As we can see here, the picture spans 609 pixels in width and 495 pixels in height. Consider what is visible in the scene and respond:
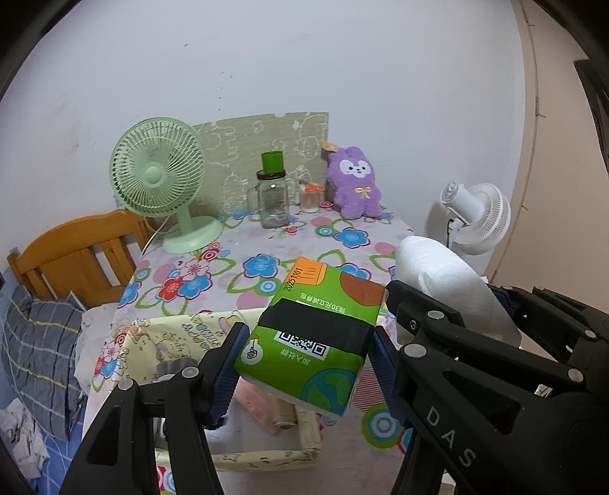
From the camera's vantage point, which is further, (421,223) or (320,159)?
(421,223)

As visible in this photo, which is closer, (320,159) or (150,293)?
(150,293)

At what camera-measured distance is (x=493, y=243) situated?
606 mm

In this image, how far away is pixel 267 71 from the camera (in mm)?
456

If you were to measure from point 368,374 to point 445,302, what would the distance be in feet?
0.688

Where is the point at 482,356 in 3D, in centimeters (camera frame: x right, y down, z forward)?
(5.4, 2.8, 5.3)

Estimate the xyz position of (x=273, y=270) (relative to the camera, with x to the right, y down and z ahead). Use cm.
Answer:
(-6.3, 0.9, 44.7)

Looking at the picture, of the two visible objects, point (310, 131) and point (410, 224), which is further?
point (410, 224)

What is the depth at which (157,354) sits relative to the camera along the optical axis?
236 millimetres

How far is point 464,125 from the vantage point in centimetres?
64.3

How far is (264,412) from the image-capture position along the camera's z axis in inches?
8.51

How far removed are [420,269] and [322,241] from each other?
1.364 feet

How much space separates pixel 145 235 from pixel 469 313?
0.766 m

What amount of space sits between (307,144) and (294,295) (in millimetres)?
616

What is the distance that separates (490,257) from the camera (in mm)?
1092

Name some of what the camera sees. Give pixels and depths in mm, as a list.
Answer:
- green plastic-wrapped tissue pack (308, 335): 99 mm
- flower-printed cloth (267, 244): 523 mm
- mint-green desk fan (158, 168): 346 mm

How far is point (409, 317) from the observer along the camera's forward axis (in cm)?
9.6

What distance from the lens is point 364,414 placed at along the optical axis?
227mm
